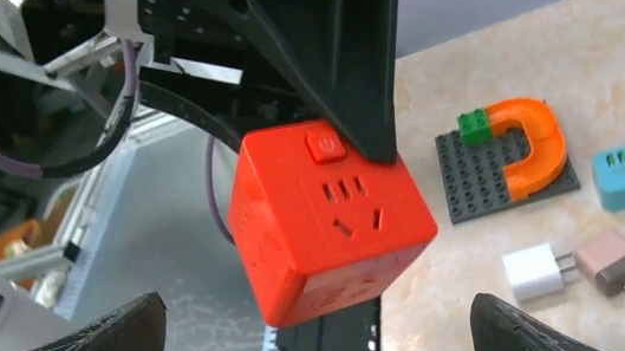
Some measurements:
[request] Picture this frame reflected across its horizontal center line. On which side of the red cube adapter, right or left, does the white plug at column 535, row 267 land?
[reply] Right.
[request] If the photo were rotated 180 degrees, which side of the white plug would the red cube adapter be on, left or right?
[reply] Right.
